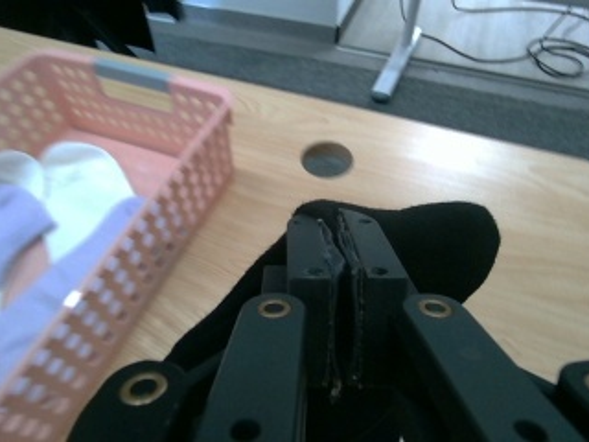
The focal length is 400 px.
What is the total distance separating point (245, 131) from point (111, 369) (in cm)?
24.8

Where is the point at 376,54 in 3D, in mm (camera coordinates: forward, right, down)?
(1572, 323, -657)

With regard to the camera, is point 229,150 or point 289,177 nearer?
point 229,150

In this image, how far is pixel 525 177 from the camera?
1.189 ft

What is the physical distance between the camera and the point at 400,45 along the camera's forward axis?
1.531 m

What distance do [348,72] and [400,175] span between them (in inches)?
49.50

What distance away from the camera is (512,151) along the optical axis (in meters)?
0.383

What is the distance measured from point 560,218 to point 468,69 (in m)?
1.372

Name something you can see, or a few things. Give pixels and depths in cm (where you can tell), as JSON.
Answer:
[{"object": "black sock", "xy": [442, 242]}, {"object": "pink basket", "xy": [181, 89], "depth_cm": 32.6}]

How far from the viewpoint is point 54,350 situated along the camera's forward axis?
0.699 feet

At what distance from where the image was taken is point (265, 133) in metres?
0.406

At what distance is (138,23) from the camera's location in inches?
50.72

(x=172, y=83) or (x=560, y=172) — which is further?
(x=560, y=172)

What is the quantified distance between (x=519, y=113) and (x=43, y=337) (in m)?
1.523

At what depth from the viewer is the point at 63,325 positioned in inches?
8.43

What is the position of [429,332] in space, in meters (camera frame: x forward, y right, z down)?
(0.063, 0.021, 0.018)

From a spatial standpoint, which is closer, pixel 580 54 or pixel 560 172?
pixel 560 172

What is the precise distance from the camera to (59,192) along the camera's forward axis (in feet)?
1.169
